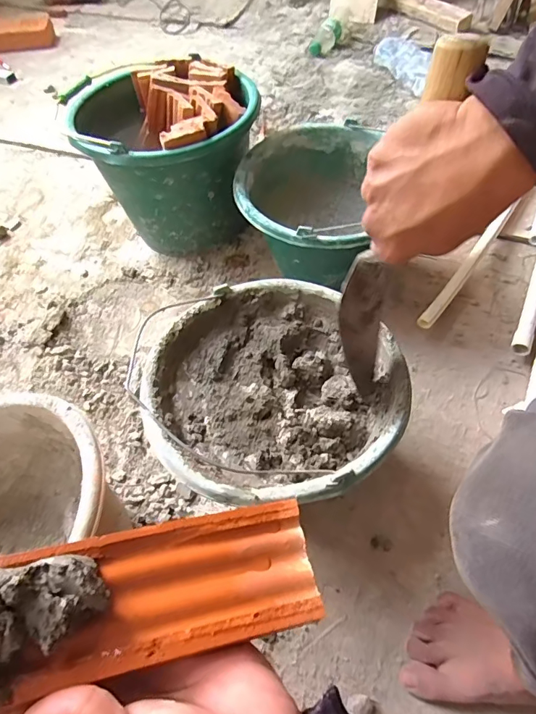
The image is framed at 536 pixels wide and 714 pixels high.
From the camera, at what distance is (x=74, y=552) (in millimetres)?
227

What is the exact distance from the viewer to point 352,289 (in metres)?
0.39

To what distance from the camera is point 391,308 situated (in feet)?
2.36

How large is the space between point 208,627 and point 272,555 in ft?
0.16

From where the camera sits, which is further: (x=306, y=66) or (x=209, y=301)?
(x=306, y=66)

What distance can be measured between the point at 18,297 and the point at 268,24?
1.25m

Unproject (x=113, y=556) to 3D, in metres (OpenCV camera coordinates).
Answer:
(-0.081, 0.105, 0.232)

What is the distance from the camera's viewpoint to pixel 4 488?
0.52 meters

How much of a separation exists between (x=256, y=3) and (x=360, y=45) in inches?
19.29

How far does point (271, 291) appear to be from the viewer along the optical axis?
0.54 metres

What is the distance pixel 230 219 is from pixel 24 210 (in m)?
0.48

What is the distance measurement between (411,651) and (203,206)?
26.36 inches

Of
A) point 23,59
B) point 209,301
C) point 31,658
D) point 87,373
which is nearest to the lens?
point 31,658

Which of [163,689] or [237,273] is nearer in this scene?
[163,689]

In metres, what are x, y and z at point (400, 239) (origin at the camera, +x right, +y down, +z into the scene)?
(0.088, -0.078, 0.292)

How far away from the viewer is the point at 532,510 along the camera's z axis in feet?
0.55

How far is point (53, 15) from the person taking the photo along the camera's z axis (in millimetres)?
1577

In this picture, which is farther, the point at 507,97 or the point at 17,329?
the point at 17,329

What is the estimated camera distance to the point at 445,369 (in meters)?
0.66

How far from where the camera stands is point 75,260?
842 mm

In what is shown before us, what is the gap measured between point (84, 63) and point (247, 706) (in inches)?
62.67

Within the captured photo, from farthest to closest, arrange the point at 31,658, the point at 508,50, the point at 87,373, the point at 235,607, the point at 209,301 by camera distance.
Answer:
the point at 508,50
the point at 87,373
the point at 209,301
the point at 235,607
the point at 31,658

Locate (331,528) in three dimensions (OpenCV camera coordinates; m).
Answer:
(0.077, 0.209, 0.538)
